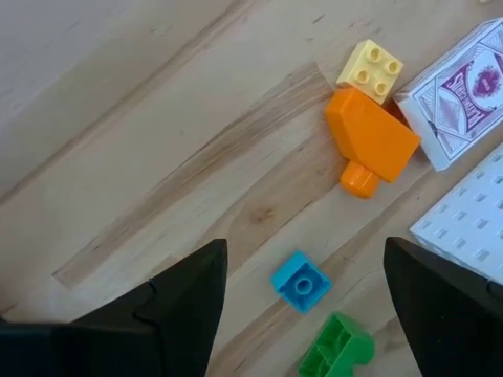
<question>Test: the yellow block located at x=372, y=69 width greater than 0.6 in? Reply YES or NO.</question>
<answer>YES.</answer>
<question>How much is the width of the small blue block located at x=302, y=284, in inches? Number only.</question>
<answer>1.5</answer>
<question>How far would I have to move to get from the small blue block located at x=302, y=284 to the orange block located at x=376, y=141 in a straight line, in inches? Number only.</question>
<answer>4.6</answer>
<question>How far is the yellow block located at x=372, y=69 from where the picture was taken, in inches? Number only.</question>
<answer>9.0</answer>
